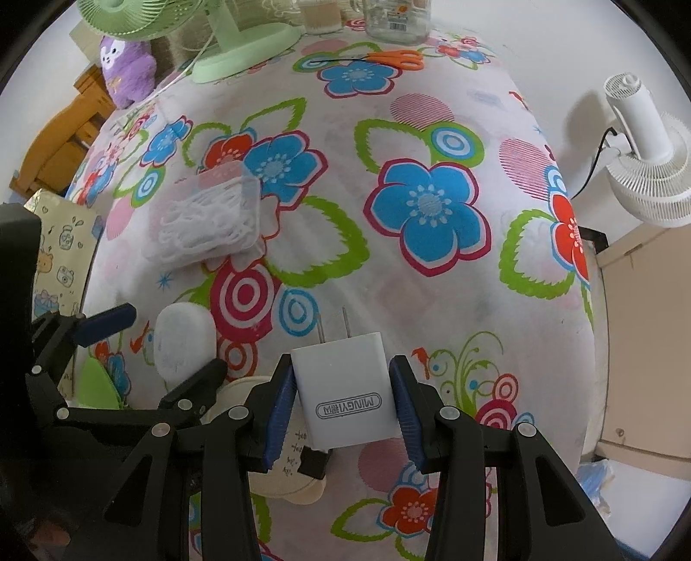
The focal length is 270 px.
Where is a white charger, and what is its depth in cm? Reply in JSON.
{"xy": [344, 384], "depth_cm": 10.3}
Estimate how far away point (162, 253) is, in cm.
15.6
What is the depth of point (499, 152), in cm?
16.0
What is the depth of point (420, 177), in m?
0.161
